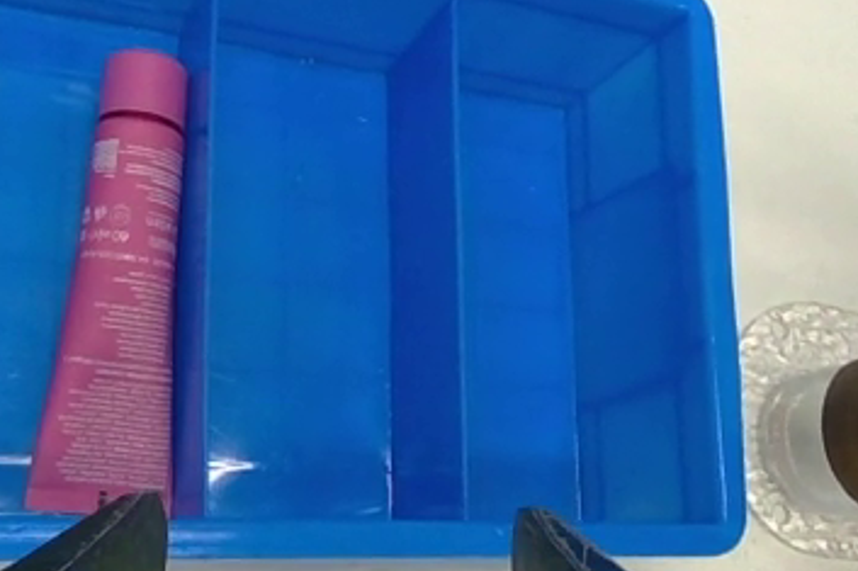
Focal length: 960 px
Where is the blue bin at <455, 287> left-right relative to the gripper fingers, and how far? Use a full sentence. Compared with the fingertips, the blue bin at <455, 287> sits off to the side by 32 millimeters to the right.
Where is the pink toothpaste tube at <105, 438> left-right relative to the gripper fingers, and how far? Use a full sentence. Compared with the fingertips, the pink toothpaste tube at <105, 438> sits off to the side by 79 millimeters to the left.
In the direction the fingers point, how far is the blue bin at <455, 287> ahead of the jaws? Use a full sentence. The fingertips would draw even with the blue bin at <455, 287> after a forward move of 149 millimeters.
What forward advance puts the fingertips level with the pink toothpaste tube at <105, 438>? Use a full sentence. The forward offset of the pink toothpaste tube at <105, 438> from the gripper's fingertips along the gripper's axis is 102 millimeters.
